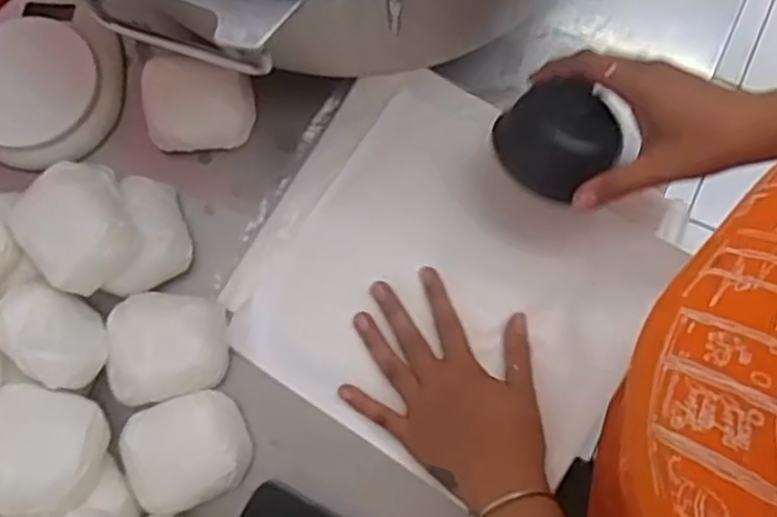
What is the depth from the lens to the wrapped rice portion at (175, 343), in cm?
54.0
